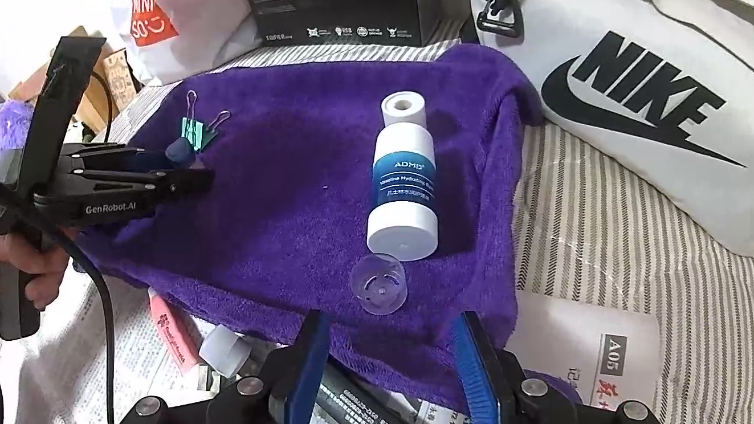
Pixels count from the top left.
- To give the white cap at (221, 350) more sideways clearance from the white lid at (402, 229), which way should the white cap at (221, 350) be slid in the image, right or left?
- Left
- If the arm must stay on the far side of the white lid from the white cap at (221, 350), which side of the white lid should it be on, left or right?
- Right
- If the robot shifts sideways to the camera's left, does it go away from or toward the grey Nike bag at (665, 34)?
- Away from
- To drag a selection box from the center of the white lid to the center of the white cap at (221, 350) in top-origin pixel coordinates, would the y displacement be negative or positive?
- Positive
- Would the horizontal pixel coordinate of the centre be larger than that of the grey Nike bag at (665, 34)?
- No
